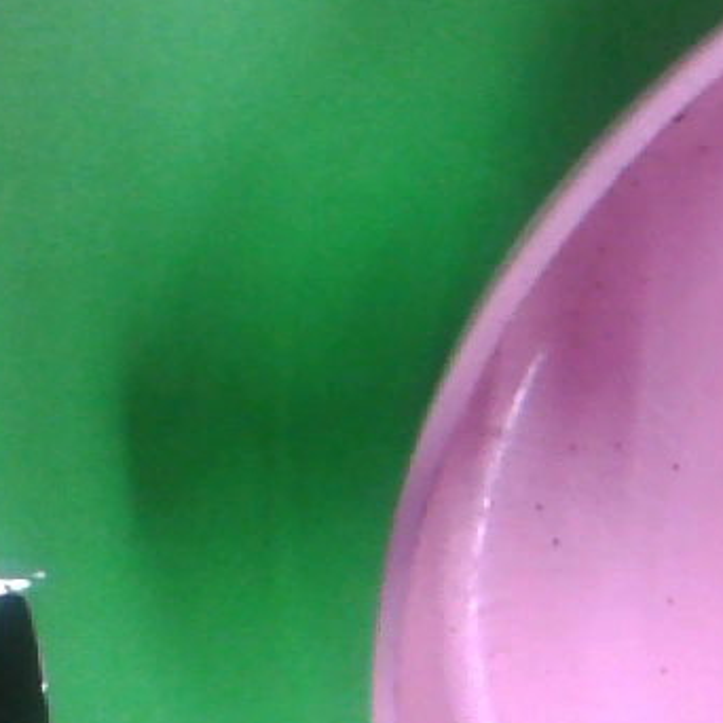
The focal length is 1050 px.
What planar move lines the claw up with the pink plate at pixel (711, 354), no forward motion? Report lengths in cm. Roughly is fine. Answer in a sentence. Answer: The offset is 4 centimeters to the right and 3 centimeters up.
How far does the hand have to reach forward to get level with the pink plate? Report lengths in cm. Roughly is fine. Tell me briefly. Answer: About 3 centimeters along the axis.
